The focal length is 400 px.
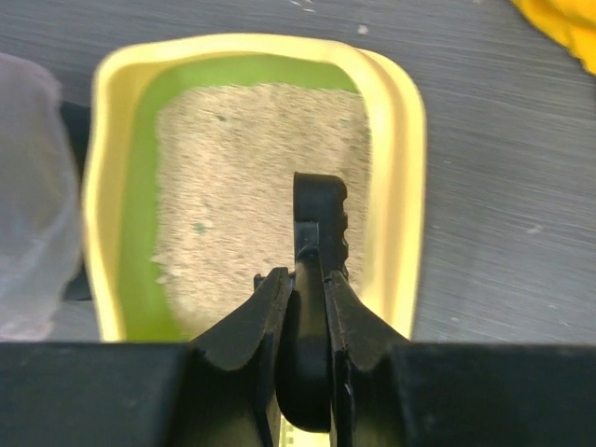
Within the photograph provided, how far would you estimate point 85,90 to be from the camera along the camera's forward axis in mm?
499

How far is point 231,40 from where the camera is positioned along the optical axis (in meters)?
0.29

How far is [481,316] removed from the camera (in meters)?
0.38

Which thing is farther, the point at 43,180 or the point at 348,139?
the point at 348,139

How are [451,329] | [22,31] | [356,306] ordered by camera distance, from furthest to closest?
[22,31] → [451,329] → [356,306]

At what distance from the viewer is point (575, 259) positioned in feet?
1.16

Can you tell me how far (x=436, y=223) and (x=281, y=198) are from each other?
155mm

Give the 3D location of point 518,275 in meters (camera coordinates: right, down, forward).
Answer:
(0.206, 0.049, 0.368)

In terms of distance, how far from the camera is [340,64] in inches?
10.12

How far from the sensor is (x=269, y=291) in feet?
0.38

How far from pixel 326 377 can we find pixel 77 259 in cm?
28.5

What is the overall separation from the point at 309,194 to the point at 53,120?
0.829 feet

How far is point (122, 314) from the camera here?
1.226 ft

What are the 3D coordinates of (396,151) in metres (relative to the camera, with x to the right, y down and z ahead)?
(0.068, -0.049, 0.276)

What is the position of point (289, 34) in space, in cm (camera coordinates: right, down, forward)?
(-0.8, -20.0, 42.8)

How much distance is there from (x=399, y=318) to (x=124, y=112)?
289 mm

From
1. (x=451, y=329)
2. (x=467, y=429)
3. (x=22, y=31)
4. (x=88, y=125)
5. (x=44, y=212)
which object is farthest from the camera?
(x=22, y=31)

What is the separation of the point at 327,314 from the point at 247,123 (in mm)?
348

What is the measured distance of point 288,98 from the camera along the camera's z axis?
40.6 centimetres

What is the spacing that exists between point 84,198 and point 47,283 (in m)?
0.07

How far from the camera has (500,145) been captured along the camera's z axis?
373 millimetres

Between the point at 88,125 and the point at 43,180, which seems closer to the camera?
the point at 43,180

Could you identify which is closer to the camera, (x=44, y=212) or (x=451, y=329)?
(x=44, y=212)
